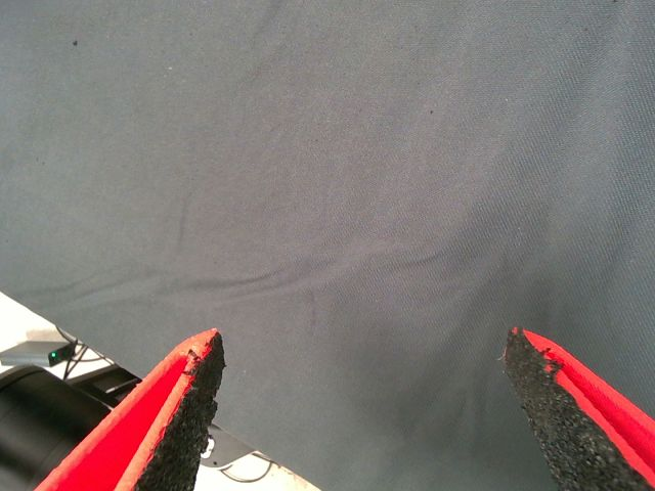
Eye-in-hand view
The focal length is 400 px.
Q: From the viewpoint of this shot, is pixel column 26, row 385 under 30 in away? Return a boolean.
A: True
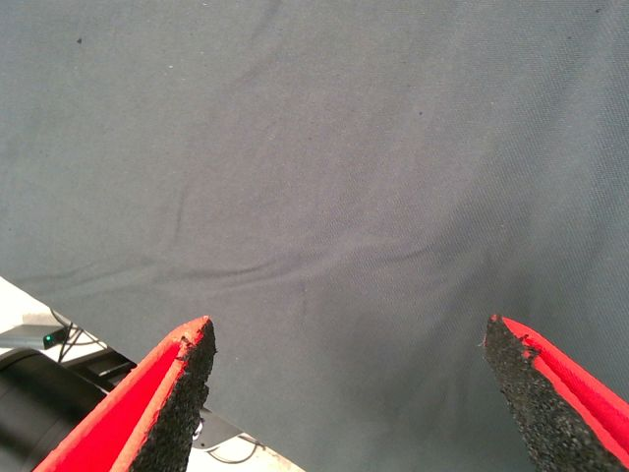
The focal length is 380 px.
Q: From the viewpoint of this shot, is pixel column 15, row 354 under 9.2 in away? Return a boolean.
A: False
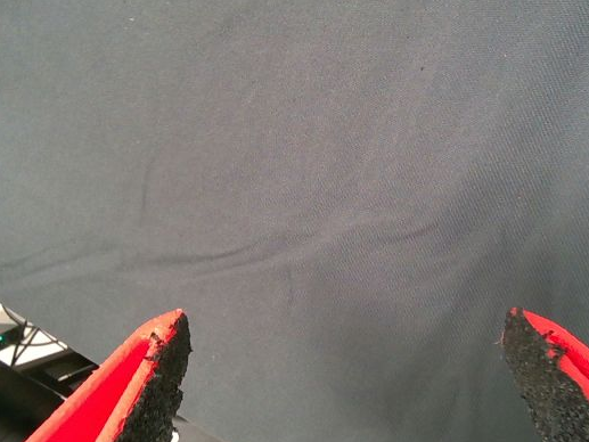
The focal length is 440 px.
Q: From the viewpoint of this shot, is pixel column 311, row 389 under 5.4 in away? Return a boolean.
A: False
